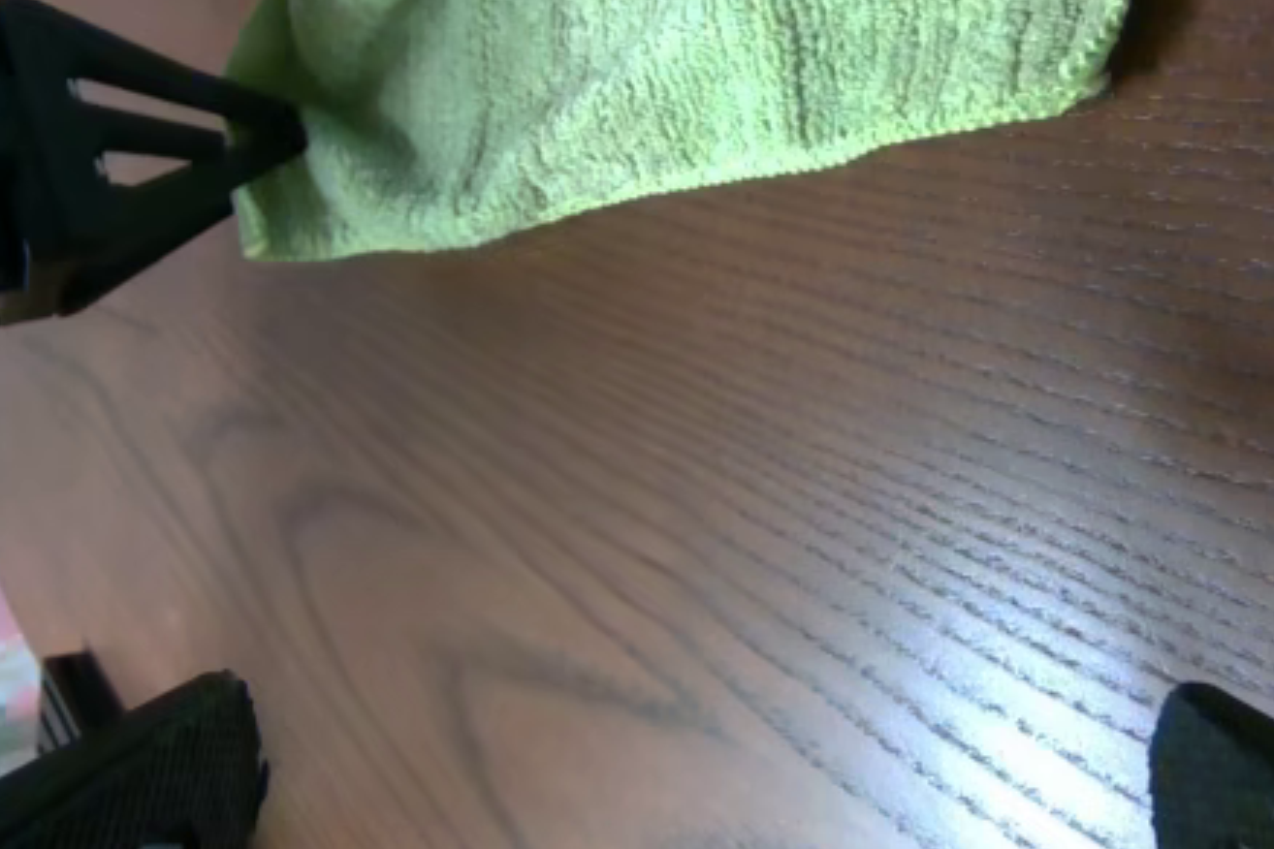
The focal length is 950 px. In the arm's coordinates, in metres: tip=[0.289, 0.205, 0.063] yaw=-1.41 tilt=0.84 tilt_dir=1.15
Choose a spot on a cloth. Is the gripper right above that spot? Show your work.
Cloth: at (551, 50)
Where the gripper would land: (1017, 629)
Error right in the picture ≈ -0.115 m
Error up in the picture ≈ 0.120 m
Picture right, in the arm's axes = (cos(yaw), sin(yaw)) = (cos(-1.41), sin(-1.41)) = (0.160, -0.987)
Picture up, in the arm's axes = (-sin(yaw), cos(yaw)) = (0.987, 0.160)
Move = error right × picture right + error up × picture up = -0.115 × (0.160, -0.987) + 0.120 × (0.987, 0.160) = (0.100, 0.133) m
Target = tip + move = (0.289, 0.205) + (0.100, 0.133) = (0.389, 0.338) m
Length of the move = √(0.100² + 0.133²) = 0.166 m
Lined up (within 0.02 m)? 0.166 ≥ 0.02, so no
